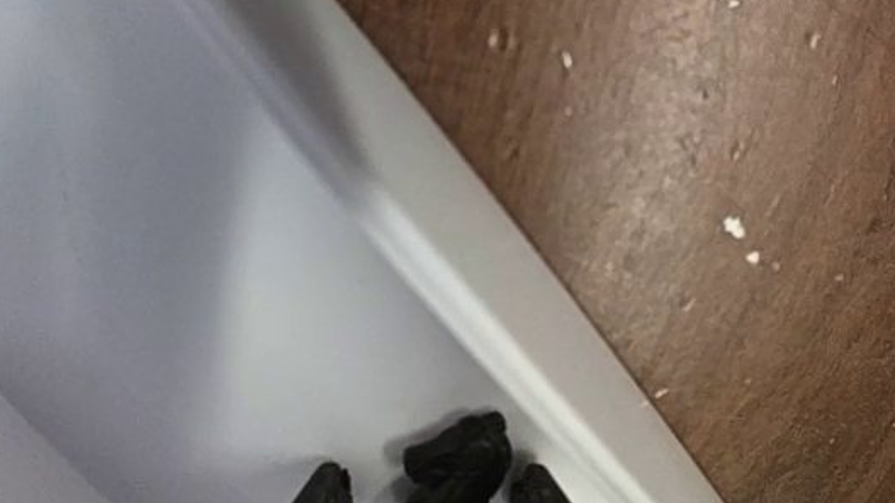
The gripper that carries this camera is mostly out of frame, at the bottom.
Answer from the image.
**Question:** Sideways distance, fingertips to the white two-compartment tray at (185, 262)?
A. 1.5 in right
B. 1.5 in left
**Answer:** B.

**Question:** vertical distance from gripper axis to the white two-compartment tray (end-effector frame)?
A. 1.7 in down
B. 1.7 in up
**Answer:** B.

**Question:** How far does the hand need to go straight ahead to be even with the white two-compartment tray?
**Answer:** 0.3 in

